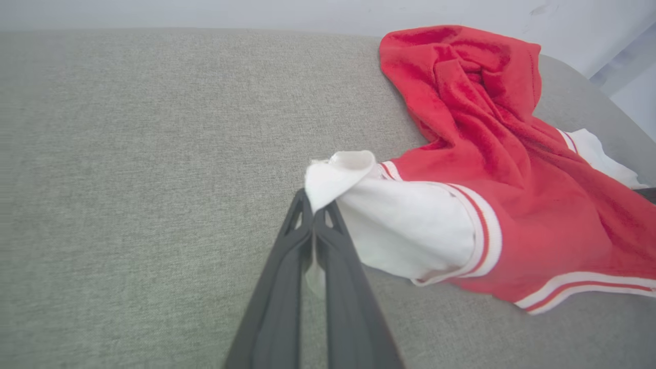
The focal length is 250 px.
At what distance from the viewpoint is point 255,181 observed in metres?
0.18

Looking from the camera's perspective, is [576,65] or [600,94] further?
[576,65]

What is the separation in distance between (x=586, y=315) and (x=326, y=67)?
1.067ft

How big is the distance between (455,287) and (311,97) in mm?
201

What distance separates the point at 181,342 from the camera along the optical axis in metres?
0.13

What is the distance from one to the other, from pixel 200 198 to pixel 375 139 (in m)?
0.15

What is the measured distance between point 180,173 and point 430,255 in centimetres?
17.0

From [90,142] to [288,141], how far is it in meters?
0.14

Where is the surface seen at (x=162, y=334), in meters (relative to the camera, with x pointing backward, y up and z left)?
(-0.129, -0.085, 0.087)

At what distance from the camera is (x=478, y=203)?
4.88 inches

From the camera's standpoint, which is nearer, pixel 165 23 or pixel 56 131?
pixel 56 131

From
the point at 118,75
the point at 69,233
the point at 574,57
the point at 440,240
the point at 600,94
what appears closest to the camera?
the point at 440,240

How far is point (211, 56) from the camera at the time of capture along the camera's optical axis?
0.26m

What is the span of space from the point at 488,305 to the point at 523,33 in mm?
757

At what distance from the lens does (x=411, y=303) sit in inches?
6.37

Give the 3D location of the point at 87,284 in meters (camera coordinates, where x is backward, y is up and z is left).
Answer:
(-0.132, -0.060, 0.133)

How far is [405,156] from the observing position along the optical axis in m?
0.21

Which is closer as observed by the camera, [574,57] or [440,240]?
[440,240]

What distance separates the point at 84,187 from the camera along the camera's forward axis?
0.525 feet

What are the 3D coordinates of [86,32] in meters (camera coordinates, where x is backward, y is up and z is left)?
(-0.266, 0.161, 0.270)

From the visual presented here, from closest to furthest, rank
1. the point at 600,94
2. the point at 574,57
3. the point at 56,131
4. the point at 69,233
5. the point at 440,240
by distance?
the point at 440,240 < the point at 69,233 < the point at 56,131 < the point at 600,94 < the point at 574,57

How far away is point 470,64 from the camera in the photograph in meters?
0.26

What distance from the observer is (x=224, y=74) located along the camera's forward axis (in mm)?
247
